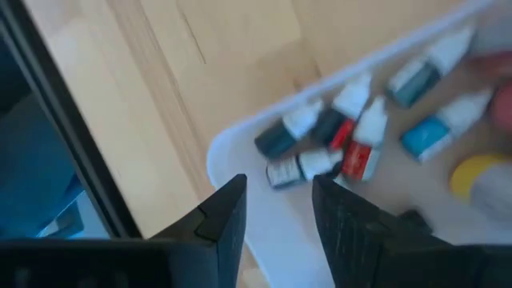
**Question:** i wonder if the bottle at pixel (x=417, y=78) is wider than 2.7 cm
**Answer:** No.

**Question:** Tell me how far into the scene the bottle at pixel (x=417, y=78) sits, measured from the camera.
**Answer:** 139 mm.

